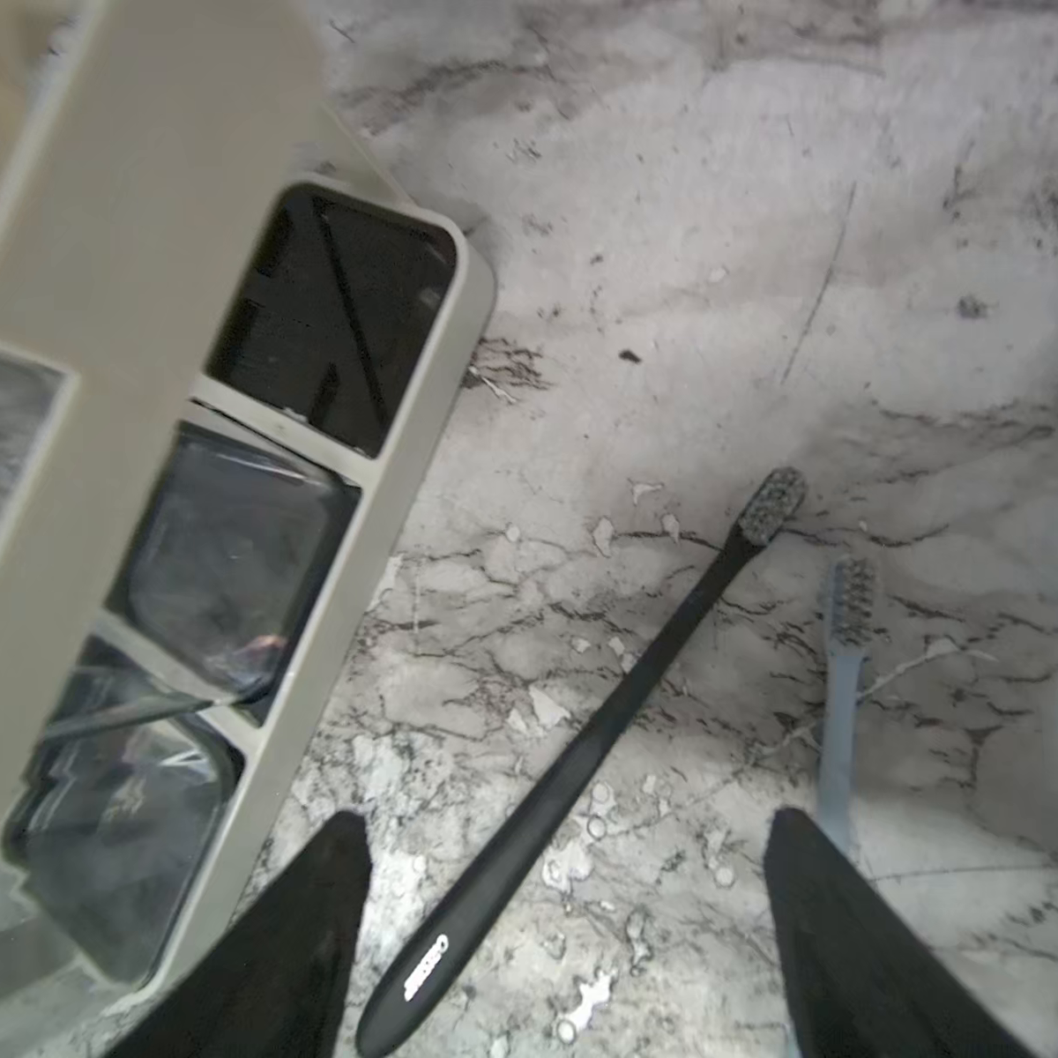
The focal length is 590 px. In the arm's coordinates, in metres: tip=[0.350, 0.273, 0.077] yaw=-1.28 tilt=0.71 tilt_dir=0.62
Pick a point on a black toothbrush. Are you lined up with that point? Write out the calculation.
Black toothbrush: at (596, 733)
Where the gripper would land if lowered vertically: (637, 768)
Offset right in the image ≈ -0.011 m
Offset up in the image ≈ 0.009 m
Image right, in the arm's axes = (cos(yaw), sin(yaw)) = (cos(-1.28), sin(-1.28)) = (0.287, -0.958)
Image up, in the arm's axes = (-sin(yaw), cos(yaw)) = (0.958, 0.287)
Move = offset right × image right + offset up × image up = -0.011 × (0.287, -0.958) + 0.009 × (0.958, 0.287) = (0.005, 0.013) m
New position = tip + move = (0.350, 0.273) + (0.005, 0.013) = (0.355, 0.286) m
Length of the move = √(0.005² + 0.013²) = 0.014 m
Lined up (within 0.02 m)? 0.014 < 0.02, so yes
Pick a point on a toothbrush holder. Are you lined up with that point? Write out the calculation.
Toothbrush holder: at (155, 182)
Where the gripper would land if lowered vertically: (637, 768)
Offset right in the image ≈ -0.060 m
Offset up in the image ≈ 0.098 m
Image right, in the arm's axes = (cos(yaw), sin(yaw)) = (cos(-1.28), sin(-1.28)) = (0.287, -0.958)
Image up, in the arm's axes = (-sin(yaw), cos(yaw)) = (0.958, 0.287)
Move = offset right × image right + offset up × image up = -0.060 × (0.287, -0.958) + 0.098 × (0.958, 0.287) = (0.077, 0.086) m
New position = tip + move = (0.350, 0.273) + (0.077, 0.086) = (0.427, 0.359) m
Length of the move = √(0.077² + 0.086²) = 0.115 m
Lined up (within 0.02 m)? 0.115 ≥ 0.02, so no
